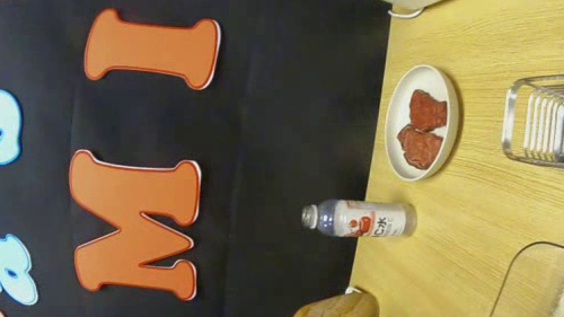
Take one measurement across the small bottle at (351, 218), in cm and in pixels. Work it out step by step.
Real size ≈ 18.7 cm
Edges: (301, 218), (414, 218)
Apparent size = 414 - 301 = 113 px
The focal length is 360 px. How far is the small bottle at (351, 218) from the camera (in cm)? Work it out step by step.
Distance from the camera = focal length × real size / apparent size = 360 × 18.7 / 113 = 59.6 cm
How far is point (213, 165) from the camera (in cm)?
73.6
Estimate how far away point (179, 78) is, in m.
0.684
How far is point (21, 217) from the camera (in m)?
0.606
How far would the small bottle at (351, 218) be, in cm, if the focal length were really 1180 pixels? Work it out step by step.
Distance from the camera = focal length × real size / apparent size = 1180 × 18.7 / 113 = 195.3 cm
